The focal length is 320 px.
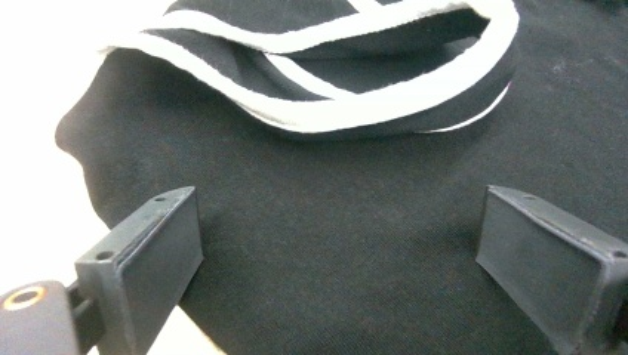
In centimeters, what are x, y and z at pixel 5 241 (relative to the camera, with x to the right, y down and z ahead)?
(-10.5, 2.2, 10.9)

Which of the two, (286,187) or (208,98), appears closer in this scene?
(286,187)

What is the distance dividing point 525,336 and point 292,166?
0.278ft

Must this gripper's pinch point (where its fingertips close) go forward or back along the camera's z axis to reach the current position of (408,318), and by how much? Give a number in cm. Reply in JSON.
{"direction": "back", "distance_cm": 2.8}

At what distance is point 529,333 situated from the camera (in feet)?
0.277

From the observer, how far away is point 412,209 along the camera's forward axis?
103 mm

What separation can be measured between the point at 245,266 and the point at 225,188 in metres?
0.030

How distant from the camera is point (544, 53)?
0.161 metres

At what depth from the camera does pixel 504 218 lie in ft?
0.264

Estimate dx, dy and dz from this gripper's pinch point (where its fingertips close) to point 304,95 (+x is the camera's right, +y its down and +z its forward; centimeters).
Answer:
(-1.3, -4.0, 1.4)

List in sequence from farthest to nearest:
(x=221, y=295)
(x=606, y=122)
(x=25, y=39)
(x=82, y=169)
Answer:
1. (x=25, y=39)
2. (x=606, y=122)
3. (x=82, y=169)
4. (x=221, y=295)

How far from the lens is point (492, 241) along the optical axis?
0.280 feet

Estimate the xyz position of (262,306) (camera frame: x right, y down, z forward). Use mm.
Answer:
(-14, 35, 86)

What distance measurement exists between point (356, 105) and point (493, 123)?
0.068 metres

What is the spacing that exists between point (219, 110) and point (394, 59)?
0.081 m

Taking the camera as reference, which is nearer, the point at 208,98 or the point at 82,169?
the point at 82,169

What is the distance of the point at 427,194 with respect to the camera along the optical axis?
10.7cm

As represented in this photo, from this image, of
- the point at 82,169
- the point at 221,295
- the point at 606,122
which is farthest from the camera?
the point at 606,122

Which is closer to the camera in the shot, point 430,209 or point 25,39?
point 430,209

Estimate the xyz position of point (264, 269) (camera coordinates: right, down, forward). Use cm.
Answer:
(-1.4, 2.6, 9.2)

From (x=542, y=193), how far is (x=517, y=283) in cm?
4.5

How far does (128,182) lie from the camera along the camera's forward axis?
0.353 ft

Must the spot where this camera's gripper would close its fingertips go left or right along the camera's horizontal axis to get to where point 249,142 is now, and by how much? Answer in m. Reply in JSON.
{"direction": "left", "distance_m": 0.034}

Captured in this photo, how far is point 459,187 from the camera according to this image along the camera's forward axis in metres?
0.108

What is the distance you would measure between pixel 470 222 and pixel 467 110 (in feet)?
0.123

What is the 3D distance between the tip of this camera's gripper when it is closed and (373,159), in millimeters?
19

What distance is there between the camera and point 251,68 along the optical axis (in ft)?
0.454
